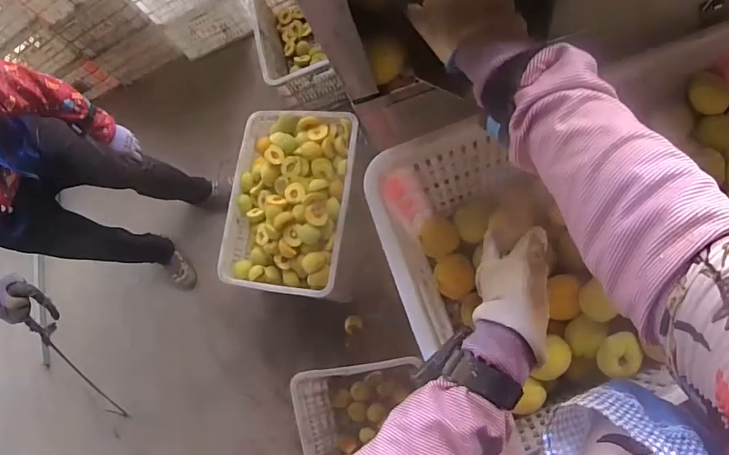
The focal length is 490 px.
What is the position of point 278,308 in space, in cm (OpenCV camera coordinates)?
(-27.5, 26.2, 152.7)

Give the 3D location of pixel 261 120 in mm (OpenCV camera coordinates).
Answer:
(-320, -325, 1443)

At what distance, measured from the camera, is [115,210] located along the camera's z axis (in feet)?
5.986

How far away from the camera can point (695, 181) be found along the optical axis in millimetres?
230

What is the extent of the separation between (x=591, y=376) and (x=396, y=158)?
0.377m

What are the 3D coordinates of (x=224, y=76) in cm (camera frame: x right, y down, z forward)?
(-58.9, -62.0, 189.5)

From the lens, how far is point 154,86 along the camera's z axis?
1.998 meters

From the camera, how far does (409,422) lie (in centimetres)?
33.3

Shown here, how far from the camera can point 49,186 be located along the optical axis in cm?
105.8

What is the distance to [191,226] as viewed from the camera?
1.696m

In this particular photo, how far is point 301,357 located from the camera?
1.474m

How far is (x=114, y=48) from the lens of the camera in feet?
5.817

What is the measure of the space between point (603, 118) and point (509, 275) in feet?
0.497

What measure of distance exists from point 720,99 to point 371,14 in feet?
1.631

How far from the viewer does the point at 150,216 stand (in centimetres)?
177.7
